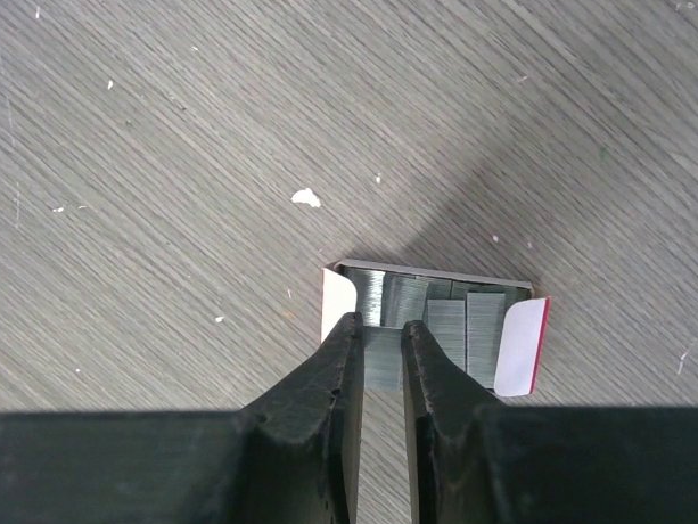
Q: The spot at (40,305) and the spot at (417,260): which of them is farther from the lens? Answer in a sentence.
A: When the spot at (40,305) and the spot at (417,260) are compared by camera distance, the farther is the spot at (40,305).
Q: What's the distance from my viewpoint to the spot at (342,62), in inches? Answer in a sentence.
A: The estimated depth of the spot at (342,62) from the camera is 6.4 inches.
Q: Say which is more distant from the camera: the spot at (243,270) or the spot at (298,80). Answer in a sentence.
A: In terms of distance to the camera, between the spot at (243,270) and the spot at (298,80) the larger belongs to the spot at (243,270).
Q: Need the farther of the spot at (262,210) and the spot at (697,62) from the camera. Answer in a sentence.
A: As for the spot at (262,210) and the spot at (697,62), the farther away is the spot at (262,210).
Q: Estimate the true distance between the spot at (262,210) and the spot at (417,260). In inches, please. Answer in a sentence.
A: The actual distance between the spot at (262,210) and the spot at (417,260) is close to 2.3 inches.
